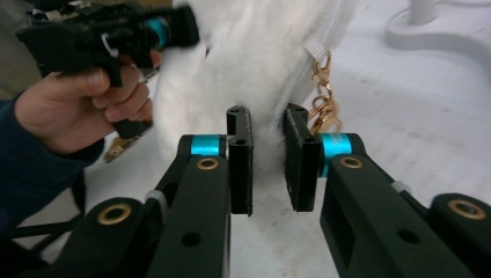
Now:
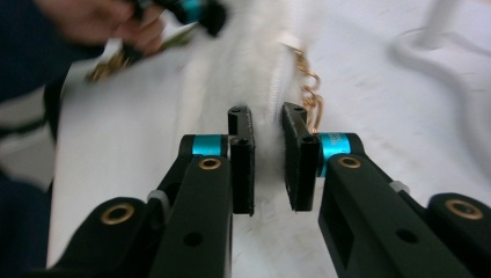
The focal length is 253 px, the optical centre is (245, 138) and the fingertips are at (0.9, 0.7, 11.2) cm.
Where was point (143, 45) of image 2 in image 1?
[136, 117]
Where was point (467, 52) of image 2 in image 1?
[469, 11]
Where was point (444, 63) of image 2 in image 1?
[447, 30]
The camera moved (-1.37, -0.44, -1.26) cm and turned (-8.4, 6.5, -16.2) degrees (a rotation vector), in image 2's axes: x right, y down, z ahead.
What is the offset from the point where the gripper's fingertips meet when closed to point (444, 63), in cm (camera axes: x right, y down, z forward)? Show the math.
Match in image 1: (447, 30)
Lens distortion: small, but the shift is too small to rely on once the turn is undone
Estimated depth ≈ 22.4 cm
Right of the camera ≈ 17.8 cm
Down from the camera ≈ -6.8 cm
Offset = (right, down, depth) − fingertips = (17.8, -6.8, 22.4) − (0.9, 0.7, 11.2) = (16.9, -7.5, 11.2) cm
Between the fingers? no
